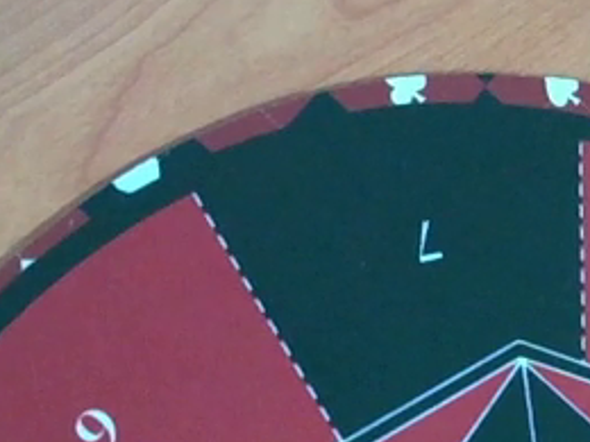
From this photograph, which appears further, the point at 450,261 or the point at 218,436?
the point at 450,261

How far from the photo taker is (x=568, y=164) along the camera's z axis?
310 millimetres

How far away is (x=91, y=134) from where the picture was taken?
0.904 ft

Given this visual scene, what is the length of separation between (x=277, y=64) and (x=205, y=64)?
24 millimetres

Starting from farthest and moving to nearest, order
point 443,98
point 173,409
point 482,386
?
point 443,98
point 482,386
point 173,409

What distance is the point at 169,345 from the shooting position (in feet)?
0.863

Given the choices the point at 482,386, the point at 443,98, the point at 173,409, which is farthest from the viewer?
the point at 443,98

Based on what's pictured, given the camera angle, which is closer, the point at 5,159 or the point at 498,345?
the point at 5,159

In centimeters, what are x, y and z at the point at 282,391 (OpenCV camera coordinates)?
(-0.4, 5.1, 26.8)

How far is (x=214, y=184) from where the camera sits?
0.913 ft

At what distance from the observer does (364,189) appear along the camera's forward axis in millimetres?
290

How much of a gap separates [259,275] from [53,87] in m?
0.087

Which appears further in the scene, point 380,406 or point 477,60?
point 477,60

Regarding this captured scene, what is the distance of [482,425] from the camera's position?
0.280 meters

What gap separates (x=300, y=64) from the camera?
0.977ft

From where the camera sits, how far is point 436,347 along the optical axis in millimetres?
282

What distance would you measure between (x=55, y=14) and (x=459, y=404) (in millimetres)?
178

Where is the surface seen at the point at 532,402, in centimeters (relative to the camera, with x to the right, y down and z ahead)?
(7.7, 5.9, 28.5)

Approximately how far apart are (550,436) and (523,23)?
0.147m

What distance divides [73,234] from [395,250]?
3.97 inches

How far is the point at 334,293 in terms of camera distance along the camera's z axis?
0.279m

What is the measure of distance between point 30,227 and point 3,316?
2.7 centimetres

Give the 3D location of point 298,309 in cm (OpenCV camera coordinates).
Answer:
(0.1, 2.7, 27.5)
